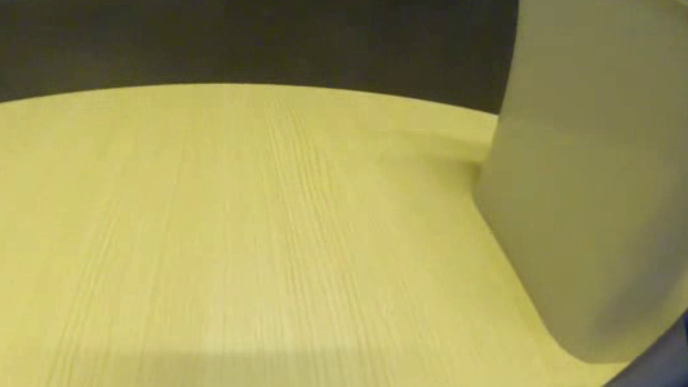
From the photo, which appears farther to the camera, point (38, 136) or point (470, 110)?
point (470, 110)

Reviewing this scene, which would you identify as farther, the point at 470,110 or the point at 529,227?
the point at 470,110

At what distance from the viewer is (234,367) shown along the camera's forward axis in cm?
17.8

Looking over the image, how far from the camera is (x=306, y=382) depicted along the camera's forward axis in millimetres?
180

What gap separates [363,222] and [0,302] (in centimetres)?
25.9

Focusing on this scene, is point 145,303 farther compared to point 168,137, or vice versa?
point 168,137

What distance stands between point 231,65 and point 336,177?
12.03 inches

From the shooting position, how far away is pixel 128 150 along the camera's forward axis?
354 millimetres

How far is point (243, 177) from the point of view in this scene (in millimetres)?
338

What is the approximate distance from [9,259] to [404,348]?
0.861 ft

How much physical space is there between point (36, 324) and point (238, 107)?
1.219ft

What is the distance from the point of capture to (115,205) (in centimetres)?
27.5

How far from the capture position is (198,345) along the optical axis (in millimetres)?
184

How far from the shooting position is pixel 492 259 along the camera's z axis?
1.002ft

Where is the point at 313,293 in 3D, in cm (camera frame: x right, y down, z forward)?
(-1.7, 6.6, 23.4)

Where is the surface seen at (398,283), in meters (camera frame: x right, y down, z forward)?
(0.036, 0.063, 0.259)

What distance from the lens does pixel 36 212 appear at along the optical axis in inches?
9.95

